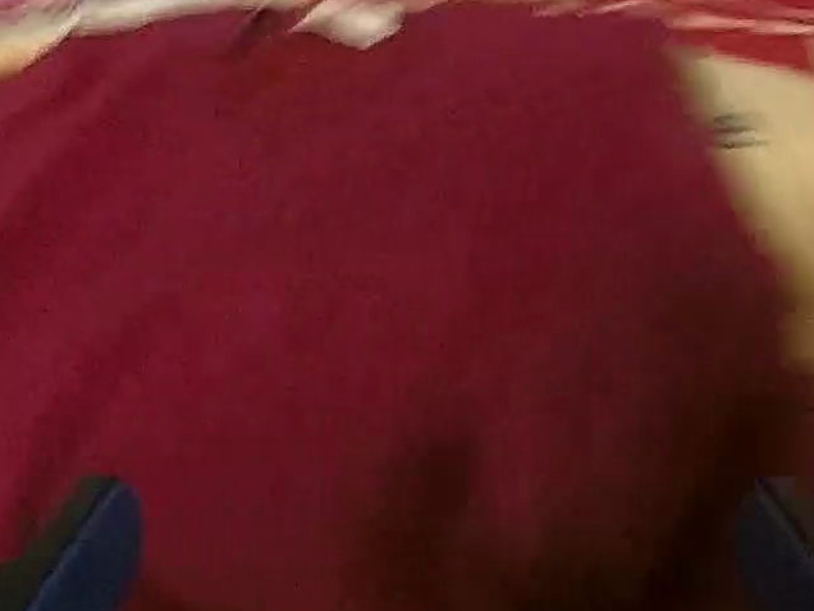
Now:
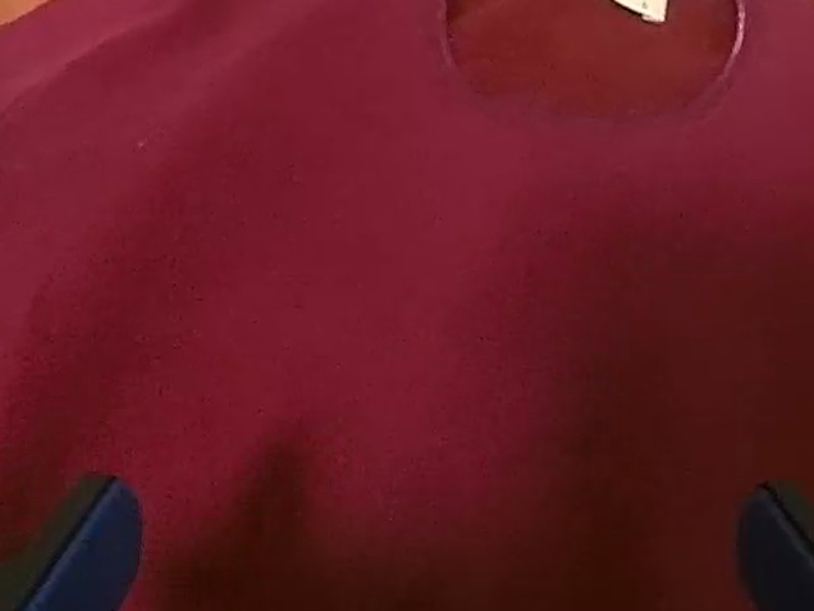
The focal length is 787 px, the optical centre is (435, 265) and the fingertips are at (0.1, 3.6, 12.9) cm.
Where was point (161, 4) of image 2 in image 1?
[59, 79]
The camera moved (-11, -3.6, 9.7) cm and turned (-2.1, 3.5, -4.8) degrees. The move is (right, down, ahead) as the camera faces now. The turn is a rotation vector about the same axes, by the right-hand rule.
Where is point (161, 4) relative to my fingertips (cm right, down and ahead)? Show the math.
Match in image 1: (59, 79)
Lens distortion: too large to triangulate
Estimated depth ≈ 25.0 cm
Right of the camera ≈ -9.5 cm
Down from the camera ≈ -9.0 cm
Offset = (right, down, depth) − fingertips = (-9.5, -9.0, 25.0) − (0.1, 3.6, 12.9) = (-9.6, -12.6, 12.1) cm
If I closed now, would that point be between the fingertips? no
